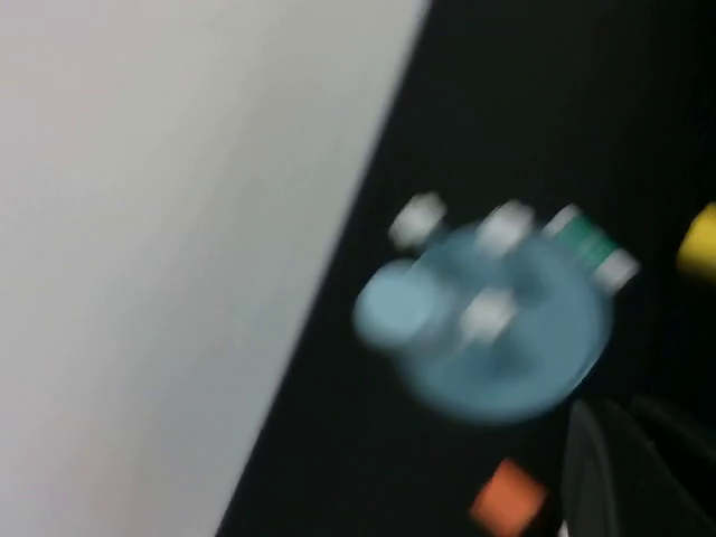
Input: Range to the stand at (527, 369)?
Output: Roughly 63 centimetres.
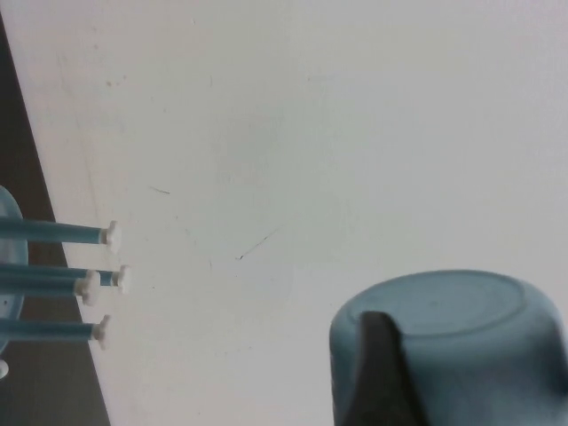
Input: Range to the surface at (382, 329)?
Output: Roughly 10 centimetres.
